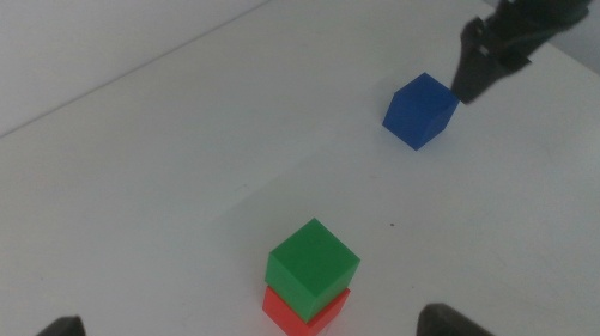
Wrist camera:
Grasp planning: width of the blue cube at column 424, row 103? Answer: 6.7 cm
